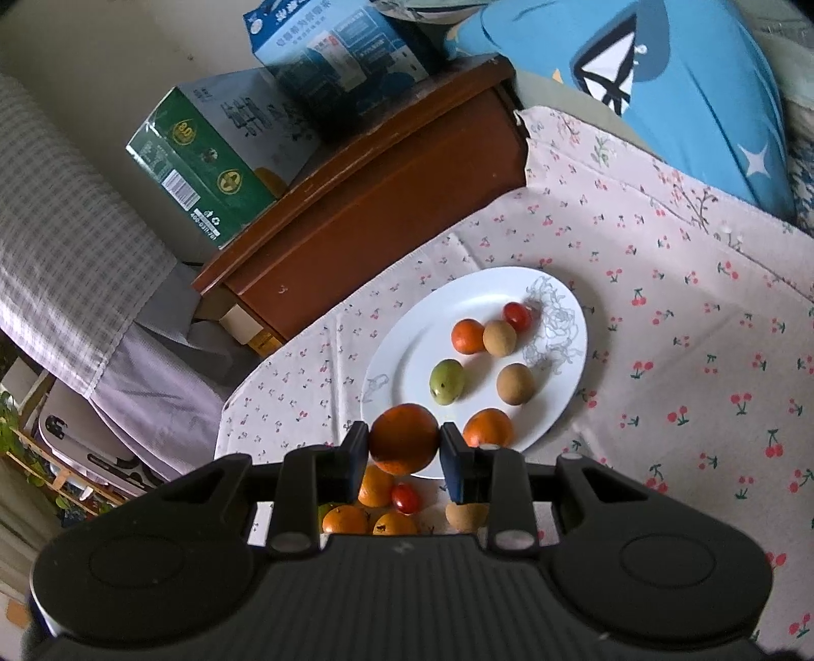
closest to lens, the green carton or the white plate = The white plate
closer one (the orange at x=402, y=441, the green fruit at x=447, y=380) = The orange
